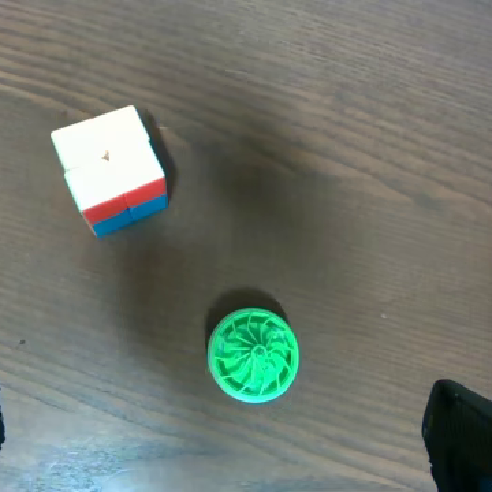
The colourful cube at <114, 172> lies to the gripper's left.
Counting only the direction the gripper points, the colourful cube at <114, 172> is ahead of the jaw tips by 16 cm.
